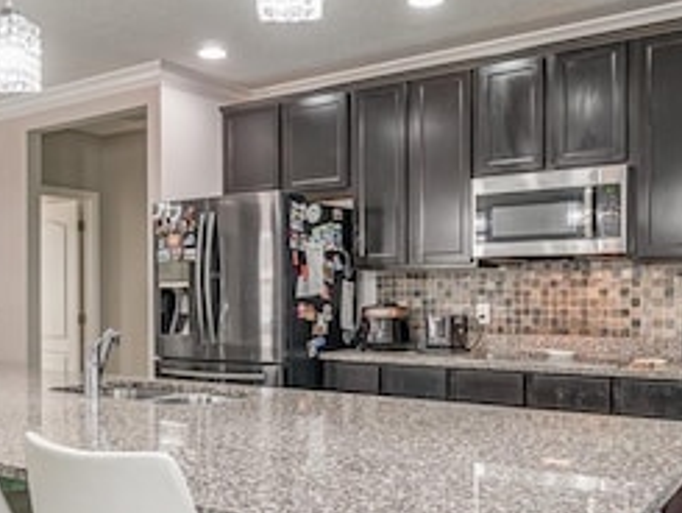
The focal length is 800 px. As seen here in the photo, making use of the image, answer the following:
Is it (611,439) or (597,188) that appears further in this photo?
(597,188)

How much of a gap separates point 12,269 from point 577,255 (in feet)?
12.2

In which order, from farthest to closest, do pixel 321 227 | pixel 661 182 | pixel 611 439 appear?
pixel 321 227 > pixel 661 182 > pixel 611 439

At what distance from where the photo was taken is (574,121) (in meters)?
3.92

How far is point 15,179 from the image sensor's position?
544 cm

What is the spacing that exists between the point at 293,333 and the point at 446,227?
99 centimetres

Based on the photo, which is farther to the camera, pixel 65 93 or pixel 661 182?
pixel 65 93

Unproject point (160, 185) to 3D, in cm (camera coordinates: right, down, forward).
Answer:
(-107, -41, 469)

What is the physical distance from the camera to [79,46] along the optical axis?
4305 mm

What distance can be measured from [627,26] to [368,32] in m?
1.26

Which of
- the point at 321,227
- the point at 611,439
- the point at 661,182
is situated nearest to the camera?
the point at 611,439

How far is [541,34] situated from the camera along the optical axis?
431 cm

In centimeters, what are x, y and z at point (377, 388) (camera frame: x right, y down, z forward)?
(18, 69, 414)

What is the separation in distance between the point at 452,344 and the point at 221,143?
1.98 metres

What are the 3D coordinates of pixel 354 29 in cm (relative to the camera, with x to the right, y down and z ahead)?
(6, -116, 421)

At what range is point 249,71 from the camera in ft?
16.2

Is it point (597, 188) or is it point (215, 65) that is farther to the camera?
point (215, 65)

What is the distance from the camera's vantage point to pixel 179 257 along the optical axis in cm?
467

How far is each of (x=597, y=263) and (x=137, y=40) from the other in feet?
8.69

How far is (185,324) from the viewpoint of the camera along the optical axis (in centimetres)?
468

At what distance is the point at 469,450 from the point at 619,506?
1.64 feet

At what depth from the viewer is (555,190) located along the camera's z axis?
392cm

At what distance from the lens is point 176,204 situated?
4672 millimetres
